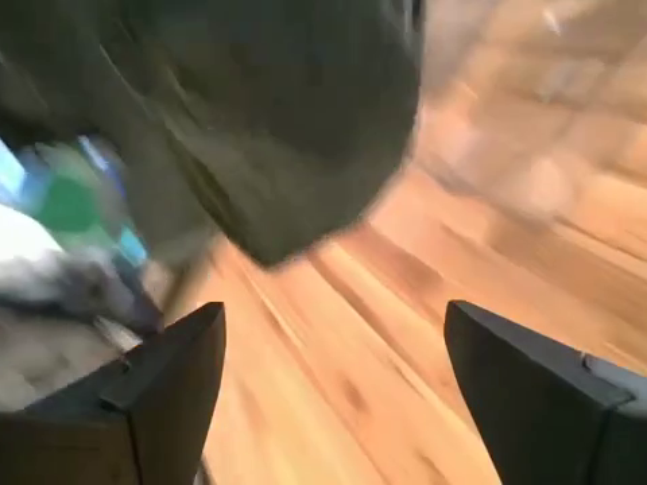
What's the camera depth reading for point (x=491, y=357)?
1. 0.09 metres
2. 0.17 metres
1

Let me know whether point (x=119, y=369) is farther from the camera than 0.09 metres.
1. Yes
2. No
2

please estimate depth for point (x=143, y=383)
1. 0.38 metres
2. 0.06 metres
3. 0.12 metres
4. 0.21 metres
2

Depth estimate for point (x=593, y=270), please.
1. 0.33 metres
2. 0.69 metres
1

